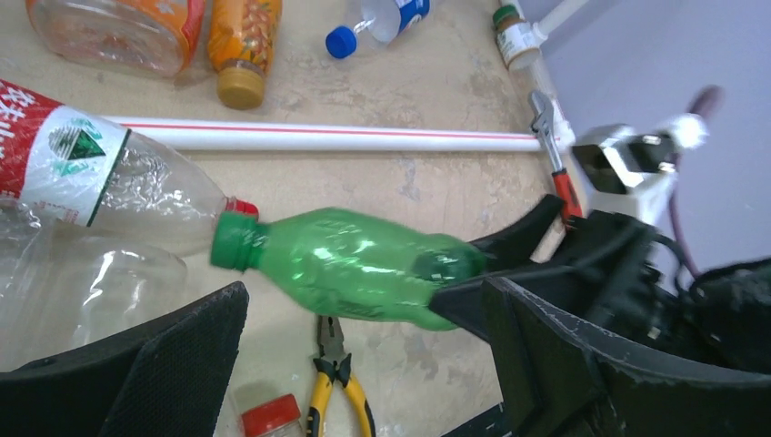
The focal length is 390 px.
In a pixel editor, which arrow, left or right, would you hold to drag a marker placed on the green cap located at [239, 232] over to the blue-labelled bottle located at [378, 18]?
Right
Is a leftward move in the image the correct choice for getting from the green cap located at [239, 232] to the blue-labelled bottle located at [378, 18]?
No
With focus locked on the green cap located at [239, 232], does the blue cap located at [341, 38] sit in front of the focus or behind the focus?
Behind the focus
